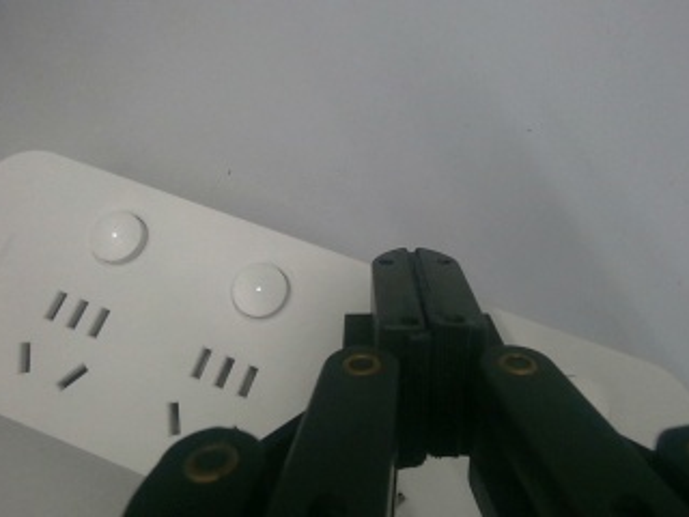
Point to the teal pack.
I can't answer that: there isn't a teal pack in the photo.

